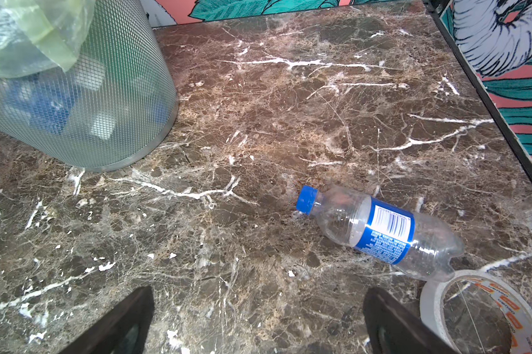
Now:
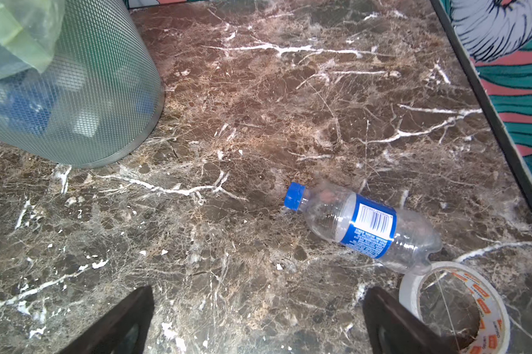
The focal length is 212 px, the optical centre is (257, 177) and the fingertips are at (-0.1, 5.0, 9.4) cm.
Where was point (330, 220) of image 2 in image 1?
[345, 224]
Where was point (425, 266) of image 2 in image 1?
[447, 273]
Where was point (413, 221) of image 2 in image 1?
[432, 225]
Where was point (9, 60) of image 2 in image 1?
[38, 58]
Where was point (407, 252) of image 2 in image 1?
[427, 257]
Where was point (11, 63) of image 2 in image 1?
[39, 60]
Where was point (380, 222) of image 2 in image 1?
[397, 224]
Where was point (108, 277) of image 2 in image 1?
[114, 280]
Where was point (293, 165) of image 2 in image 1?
[304, 171]
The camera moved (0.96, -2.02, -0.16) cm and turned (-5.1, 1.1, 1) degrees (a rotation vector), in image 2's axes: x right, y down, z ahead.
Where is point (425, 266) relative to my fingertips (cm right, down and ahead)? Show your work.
Same point in image 1: (447, 273)
Lens distortion: small
Corrected for the turn = (447, 273) rotated by (5.1, -1.1, -1) degrees = (435, 247)
Shift in y = 247 − 266 = -19 px
Pixels from centre = 247 − 177 = 70 px
Depth = (focal length × move down − pixels from centre × move ahead) ÷ shift = (212 × (-2.02) − 70 × (-0.16)) ÷ (-19) = (-428.24 − (-11.2)) ÷ (-19) = -417.04 ÷ (-19) = 21.9 cm
Right of the camera ≈ 17.4 cm
Down from the camera ≈ 8.6 cm
Offset = (right, down, depth) − fingertips = (17.4, 8.6, 21.9) − (-0.1, 5.0, 9.4) = (17.5, 3.6, 12.5) cm
Is that point where the fingertips would close? no
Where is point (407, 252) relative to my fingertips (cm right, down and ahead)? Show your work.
Same point in image 1: (427, 257)
Lens distortion: small
Corrected for the turn = (427, 257) rotated by (5.1, -1.1, -1) degrees = (417, 232)
Shift in y = 232 − 252 = -20 px
Pixels from centre = 232 − 177 = 55 px
Depth = (focal length × move down − pixels from centre × move ahead) ÷ shift = (212 × (-2.02) − 55 × (-0.16)) ÷ (-20) = (-428.24 − (-8.8)) ÷ (-20) = -419.44 ÷ (-20) = 21.0 cm
Right of the camera ≈ 14.9 cm
Down from the camera ≈ 6.9 cm
Offset = (right, down, depth) − fingertips = (14.9, 6.9, 21.0) − (-0.1, 5.0, 9.4) = (15.0, 1.9, 11.6) cm
Is that point where the fingertips would close? no
